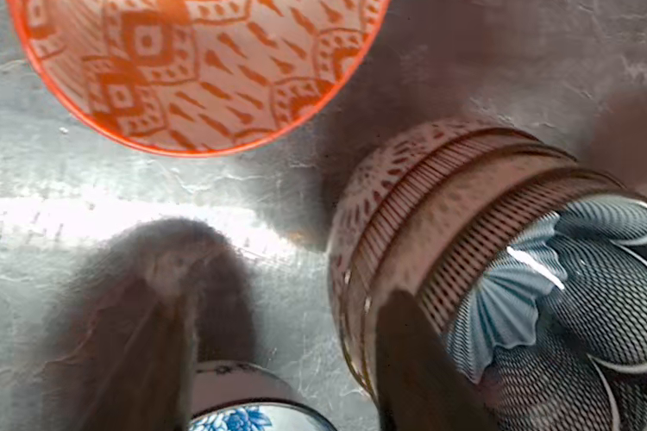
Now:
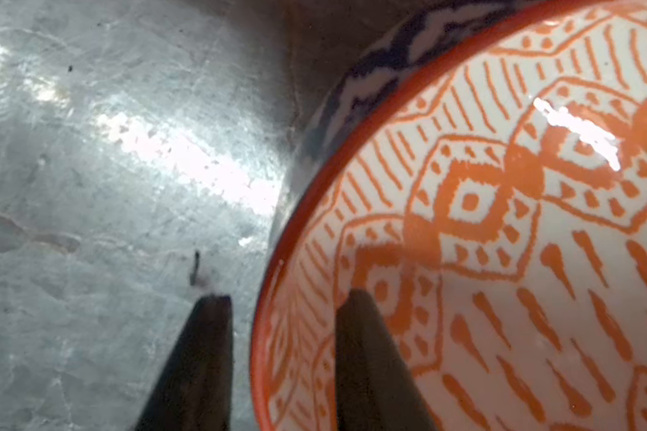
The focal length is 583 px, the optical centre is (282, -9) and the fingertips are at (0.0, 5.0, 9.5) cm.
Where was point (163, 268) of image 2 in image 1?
out of view
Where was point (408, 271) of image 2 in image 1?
[167, 28]
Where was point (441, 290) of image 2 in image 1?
[194, 36]
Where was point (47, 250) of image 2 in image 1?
out of view
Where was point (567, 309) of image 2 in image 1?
[278, 24]
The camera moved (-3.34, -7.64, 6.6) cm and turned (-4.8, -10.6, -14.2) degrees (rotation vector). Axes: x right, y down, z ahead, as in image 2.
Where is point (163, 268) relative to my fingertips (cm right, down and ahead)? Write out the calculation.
Same point in image 1: out of view, so can't triangulate
Depth by eye ≈ 15.2 cm
Right of the camera ≈ -3.1 cm
Down from the camera ≈ 6.8 cm
From the fingertips = (right, down, depth) - fingertips = (-3.1, 6.8, 15.2) - (0.0, 5.0, 9.5) = (-3.1, 1.8, 5.7) cm
Would the fingertips close on that exact spot? no
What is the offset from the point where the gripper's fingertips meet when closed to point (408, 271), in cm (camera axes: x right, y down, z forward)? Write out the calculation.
Same point in image 1: (167, 28)
Lens distortion: small
Corrected for the turn = (167, 28) rotated by (4.8, 10.6, 14.2) degrees = (276, -36)
Shift in y = -36 - 271 = -307 px
Pixels from centre = -36 - (-9) = -27 px
Depth = (focal length × move down - pixels from centre × move ahead) / shift = (583 × (-7.64) - (-27) × 6.6) / (-307) = (-4454.12 - (-178.2)) / (-307) = -4275.92 / (-307) = 13.9 cm
Right of the camera ≈ 3.0 cm
Down from the camera ≈ 6.2 cm
From the fingertips = (right, down, depth) - fingertips = (3.0, 6.2, 13.9) - (0.0, 5.0, 9.5) = (3.0, 1.2, 4.4) cm
Would the fingertips close on that exact spot? no
